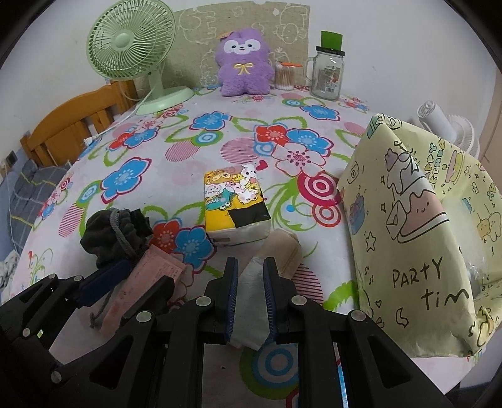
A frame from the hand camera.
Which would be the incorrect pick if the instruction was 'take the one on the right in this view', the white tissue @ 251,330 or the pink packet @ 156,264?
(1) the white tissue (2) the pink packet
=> 2
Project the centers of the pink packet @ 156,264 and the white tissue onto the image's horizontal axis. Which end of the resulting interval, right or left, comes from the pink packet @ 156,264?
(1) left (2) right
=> 1
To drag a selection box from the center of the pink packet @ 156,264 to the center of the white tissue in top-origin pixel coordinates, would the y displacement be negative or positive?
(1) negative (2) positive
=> 2
